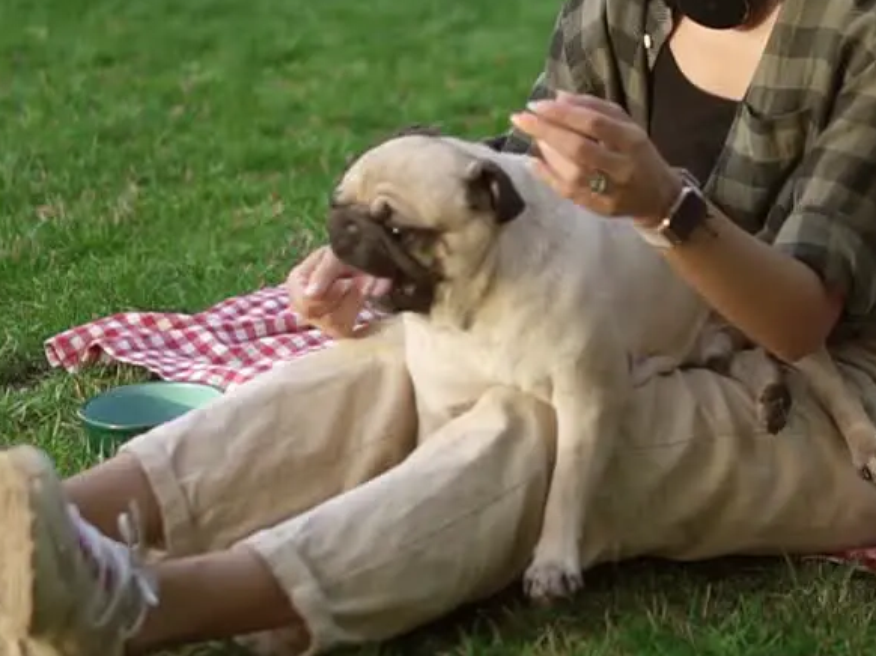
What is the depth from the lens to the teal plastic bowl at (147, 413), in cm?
429.3
